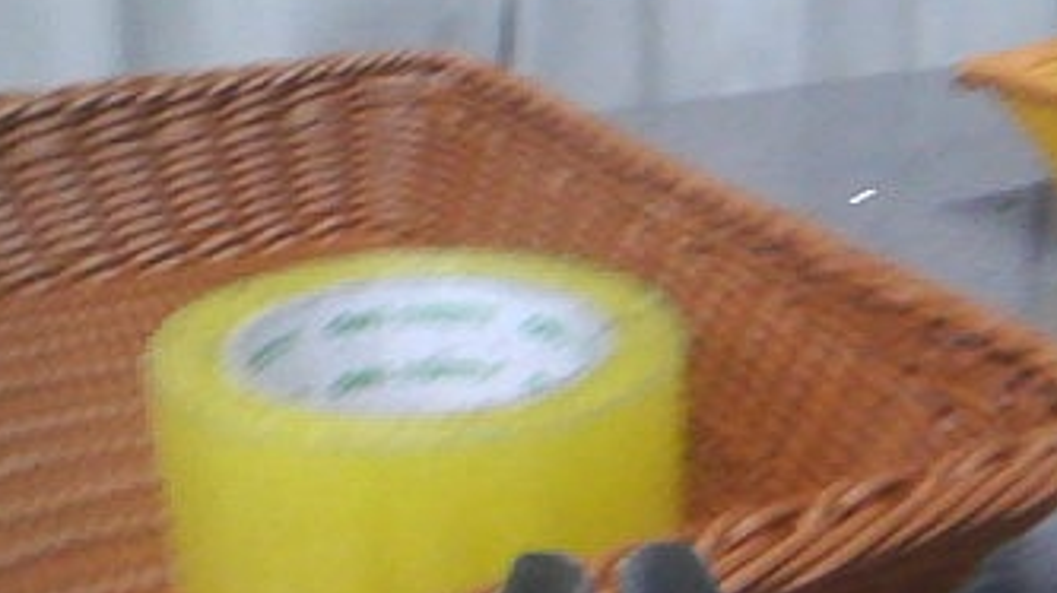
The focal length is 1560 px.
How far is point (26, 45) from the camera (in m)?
0.616
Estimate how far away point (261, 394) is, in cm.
29.9
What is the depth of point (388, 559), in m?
0.279
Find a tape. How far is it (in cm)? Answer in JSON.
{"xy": [293, 467], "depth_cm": 27.8}
